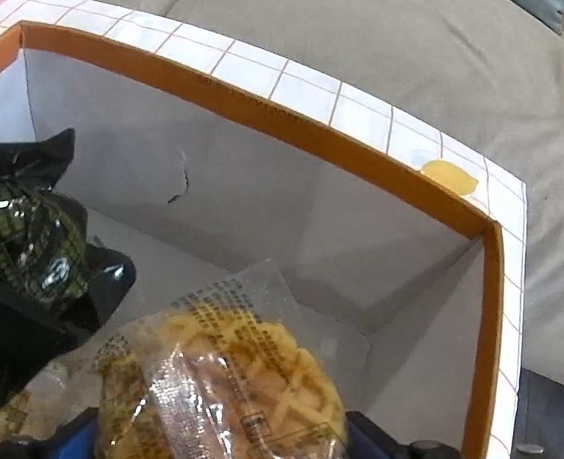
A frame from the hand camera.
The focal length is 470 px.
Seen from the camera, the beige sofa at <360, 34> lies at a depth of 18.1 inches.
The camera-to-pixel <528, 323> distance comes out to 21.6 inches.
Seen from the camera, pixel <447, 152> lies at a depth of 15.5 inches.
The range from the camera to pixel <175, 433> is 4.2 inches.
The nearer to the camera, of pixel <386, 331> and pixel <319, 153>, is pixel <319, 153>.
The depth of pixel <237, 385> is 4.7 inches.
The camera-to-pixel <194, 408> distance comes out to 4.5 inches.
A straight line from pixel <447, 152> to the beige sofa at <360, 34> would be 6.2 inches long.
